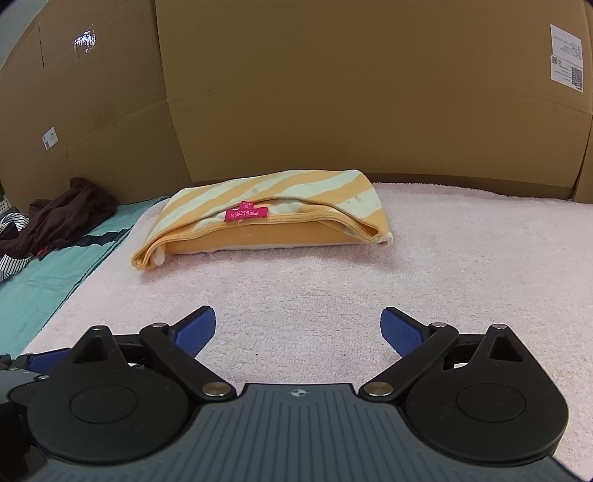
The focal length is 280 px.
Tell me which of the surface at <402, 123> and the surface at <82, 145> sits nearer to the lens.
the surface at <402, 123>
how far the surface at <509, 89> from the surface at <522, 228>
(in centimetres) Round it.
approx. 19 cm
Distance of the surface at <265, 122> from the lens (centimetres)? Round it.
approx. 36 cm
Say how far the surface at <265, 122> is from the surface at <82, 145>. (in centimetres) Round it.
approx. 44 cm
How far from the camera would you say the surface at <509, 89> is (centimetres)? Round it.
approx. 25 cm
